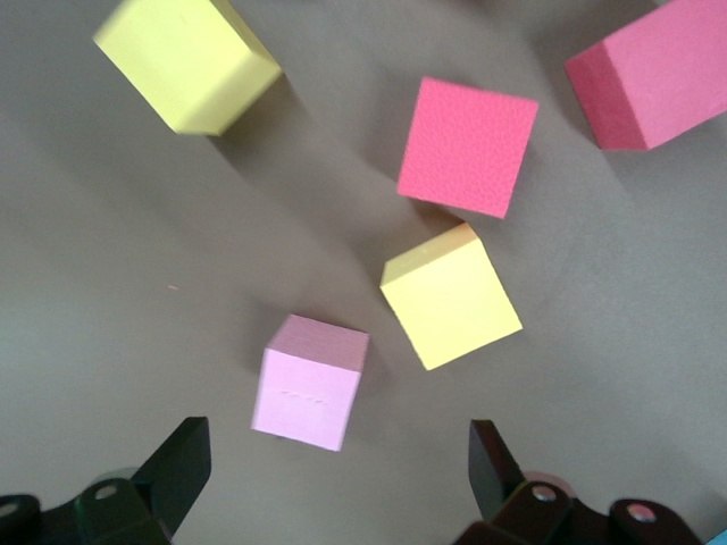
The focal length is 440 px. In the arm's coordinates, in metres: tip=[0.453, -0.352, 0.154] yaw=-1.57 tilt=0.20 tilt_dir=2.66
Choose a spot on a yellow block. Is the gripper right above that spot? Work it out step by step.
Yellow block: pixel (451, 298)
Where the gripper would land: (373, 304)
Error right in the image ≈ 0.050 m
Error up in the image ≈ 0.025 m
Image right, in the arm's axes = (cos(yaw), sin(yaw)) = (cos(-1.57), sin(-1.57)) = (0.001, -1.000)
Image up, in the arm's axes = (-sin(yaw), cos(yaw)) = (1.000, 0.001)
Move = error right × image right + error up × image up = 0.050 × (0.001, -1.000) + 0.025 × (1.000, 0.001) = (0.025, -0.050) m
Goal = tip + move = (0.453, -0.352) + (0.025, -0.050) = (0.478, -0.402) m
Distance to move = √(0.025² + (-0.050)²) = 0.056 m
Lined up (within 0.02 m)? 0.056 ≥ 0.02, so no
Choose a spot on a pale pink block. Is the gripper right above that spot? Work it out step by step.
Pale pink block: pixel (309, 383)
Where the gripper would land: (373, 304)
Error right in the image ≈ -0.036 m
Error up in the image ≈ -0.034 m
Image right, in the arm's axes = (cos(yaw), sin(yaw)) = (cos(-1.57), sin(-1.57)) = (0.001, -1.000)
Image up, in the arm's axes = (-sin(yaw), cos(yaw)) = (1.000, 0.001)
Move = error right × image right + error up × image up = -0.036 × (0.001, -1.000) + (-0.034) × (1.000, 0.001) = (-0.034, 0.036) m
Goal = tip + move = (0.453, -0.352) + (-0.034, 0.036) = (0.419, -0.316) m
Distance to move = √((-0.034)² + 0.036²) = 0.050 m
Lined up (within 0.02 m)? 0.050 ≥ 0.02, so no
